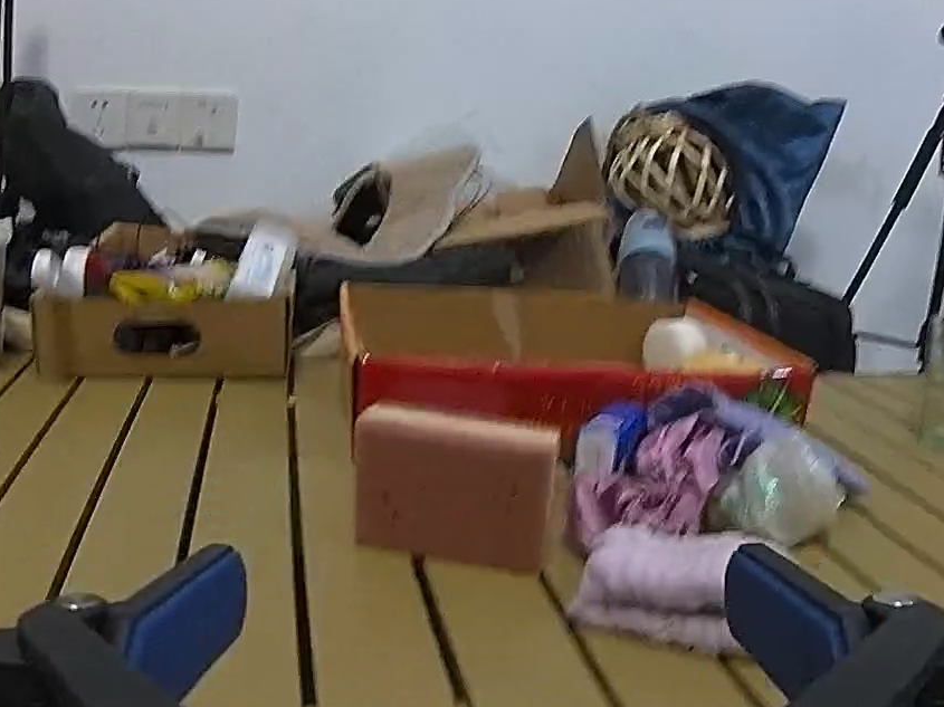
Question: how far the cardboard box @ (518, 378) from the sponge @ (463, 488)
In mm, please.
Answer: Best guess: 136 mm.

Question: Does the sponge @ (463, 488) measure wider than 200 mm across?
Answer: no

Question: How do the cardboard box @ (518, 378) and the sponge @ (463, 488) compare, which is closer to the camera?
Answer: It's the sponge.

